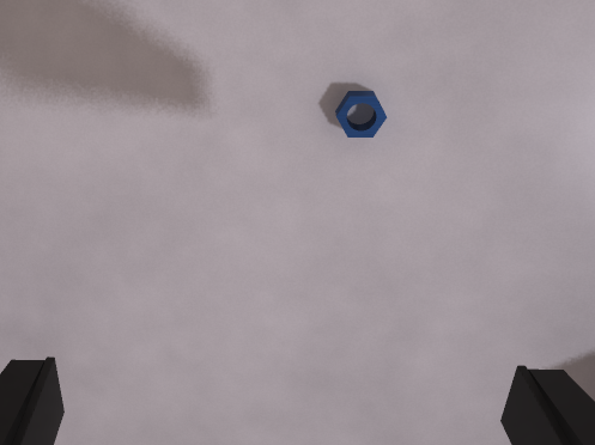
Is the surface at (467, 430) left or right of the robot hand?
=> right
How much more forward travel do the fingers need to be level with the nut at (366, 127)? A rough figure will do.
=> 11 centimeters
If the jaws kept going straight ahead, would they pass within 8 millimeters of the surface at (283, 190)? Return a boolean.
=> false
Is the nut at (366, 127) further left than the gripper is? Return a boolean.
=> false
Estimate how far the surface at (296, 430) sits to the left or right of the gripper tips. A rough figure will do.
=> right: 2 centimeters
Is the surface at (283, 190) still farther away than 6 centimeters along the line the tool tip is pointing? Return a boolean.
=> true
